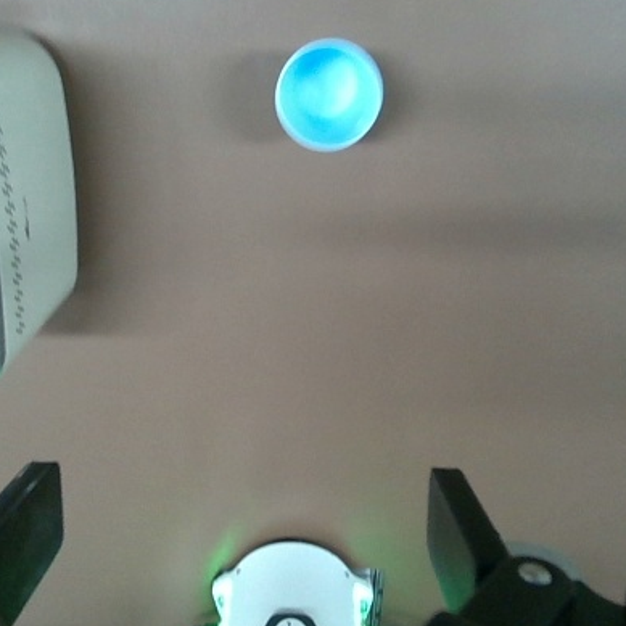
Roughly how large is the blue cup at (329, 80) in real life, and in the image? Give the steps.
True size ≈ 8.2 cm
Endpoints: (329, 39), (329, 150)
Size in pixels = 150 - 39 = 111 px
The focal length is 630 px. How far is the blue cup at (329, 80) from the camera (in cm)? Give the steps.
Depth = focal length × true size / size in pixels = 630 × 8.2 / 111 = 46.5 cm
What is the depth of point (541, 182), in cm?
55.5
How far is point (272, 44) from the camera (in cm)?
52.2
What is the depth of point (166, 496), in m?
0.688
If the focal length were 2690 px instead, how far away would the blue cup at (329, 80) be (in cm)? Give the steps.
Depth = focal length × true size / size in pixels = 2690 × 8.2 / 111 = 198.7 cm
